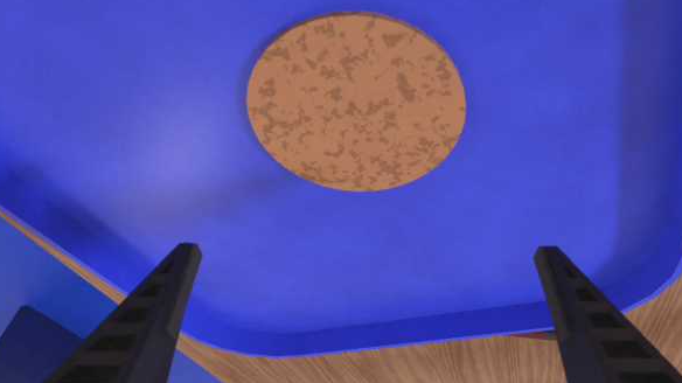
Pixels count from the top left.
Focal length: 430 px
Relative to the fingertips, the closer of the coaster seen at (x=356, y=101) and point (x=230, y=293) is the coaster.
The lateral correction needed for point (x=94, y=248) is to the left.
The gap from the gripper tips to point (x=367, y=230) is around 10.2 centimeters.
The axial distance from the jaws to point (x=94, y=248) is 6.5 centimeters.
